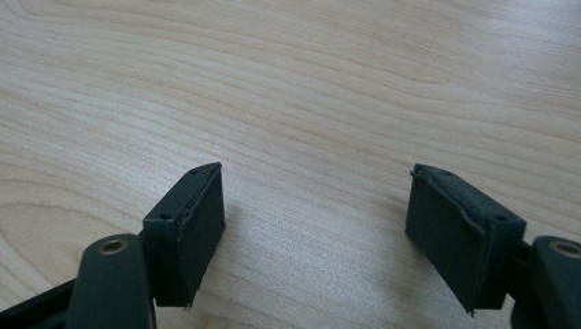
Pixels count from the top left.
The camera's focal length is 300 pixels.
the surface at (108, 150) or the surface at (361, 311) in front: surface at (361, 311)
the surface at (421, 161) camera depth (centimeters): 12
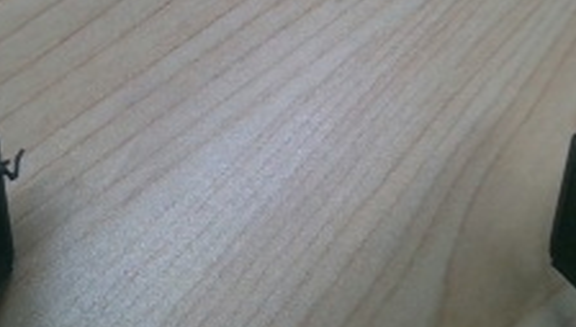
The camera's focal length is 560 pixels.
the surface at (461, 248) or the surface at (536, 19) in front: surface at (461, 248)
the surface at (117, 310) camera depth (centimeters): 9
